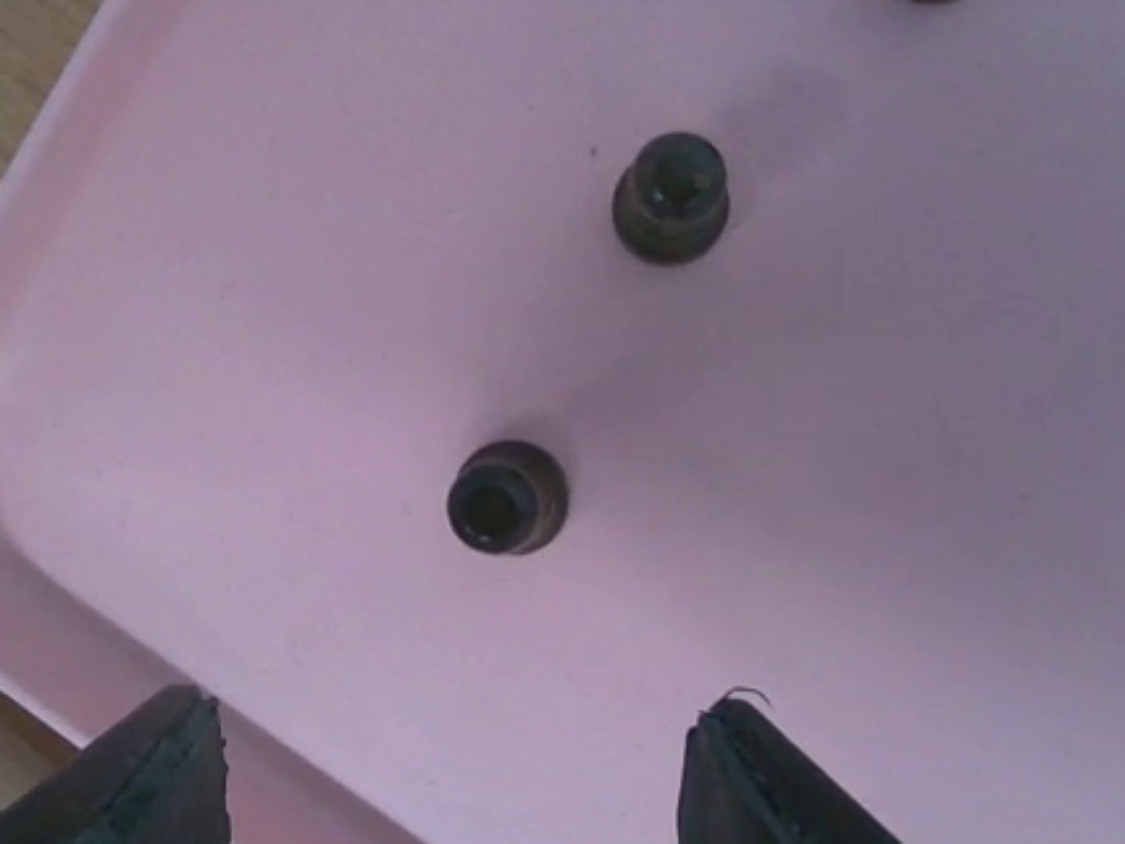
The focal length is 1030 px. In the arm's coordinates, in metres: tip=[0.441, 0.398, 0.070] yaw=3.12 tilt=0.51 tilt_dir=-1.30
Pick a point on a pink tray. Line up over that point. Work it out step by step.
Pink tray: at (931, 461)
Where the gripper would land: (521, 643)
Gap right in the picture ≈ 0.054 m
Gap up in the picture ≈ 0.026 m
Picture right, in the arm's axes = (cos(yaw), sin(yaw)) = (cos(3.12), sin(3.12)) = (-1.000, 0.022)
Picture up, in the arm's axes = (-sin(yaw), cos(yaw)) = (-0.022, -1.000)
Move = gap right · picture right + gap up · picture up = 0.054 · (-1.000, 0.022) + 0.026 · (-0.022, -1.000) = (-0.055, -0.025) m
New position = tip + move = (0.441, 0.398) + (-0.055, -0.025) = (0.386, 0.373) m
Length of the move = √((-0.055)² + (-0.025)²) = 0.060 m
Lined up before the move (within 0.02 m)? 0.060 ≥ 0.02, so no
